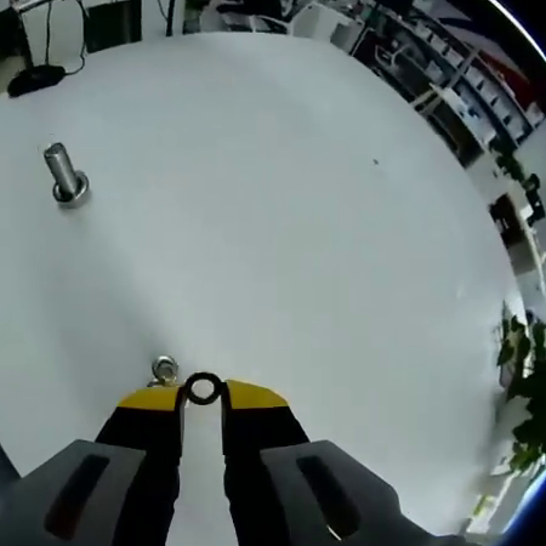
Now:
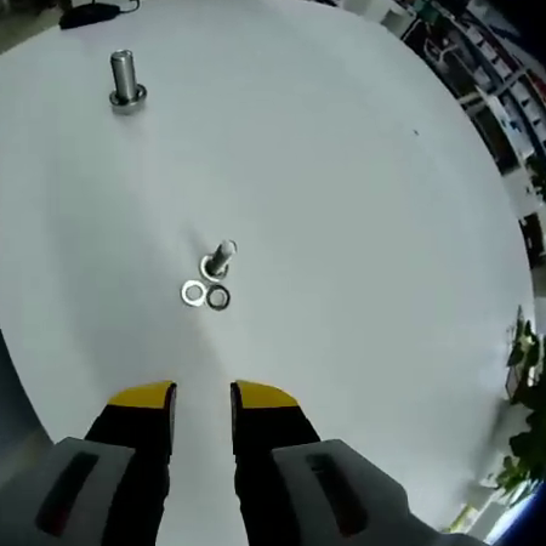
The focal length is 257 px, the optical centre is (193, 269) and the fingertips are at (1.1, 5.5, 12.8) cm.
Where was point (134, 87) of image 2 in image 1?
[75, 180]
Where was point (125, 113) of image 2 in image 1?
[71, 207]
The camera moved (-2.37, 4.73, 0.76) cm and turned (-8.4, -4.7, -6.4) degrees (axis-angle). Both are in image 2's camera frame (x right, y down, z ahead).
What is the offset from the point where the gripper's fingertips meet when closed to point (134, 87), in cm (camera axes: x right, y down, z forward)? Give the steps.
In image 1: (75, 180)
Lens distortion: too large to triangulate
Estimated depth ~ 18.7 cm
Right of the camera ~ -5.4 cm
Down from the camera ~ -16.6 cm
Offset = (right, down, depth) - fingertips = (-5.4, -16.6, 18.7) - (1.1, 5.5, 12.8) = (-6.5, -22.1, 5.9) cm
Between the fingers? no
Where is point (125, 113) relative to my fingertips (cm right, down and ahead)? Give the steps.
In image 1: (71, 207)
Lens distortion: too large to triangulate
Estimated depth ~ 20.9 cm
Right of the camera ~ -6.5 cm
Down from the camera ~ -15.1 cm
Offset = (right, down, depth) - fingertips = (-6.5, -15.1, 20.9) - (1.1, 5.5, 12.8) = (-7.6, -20.6, 8.1) cm
Between the fingers? no
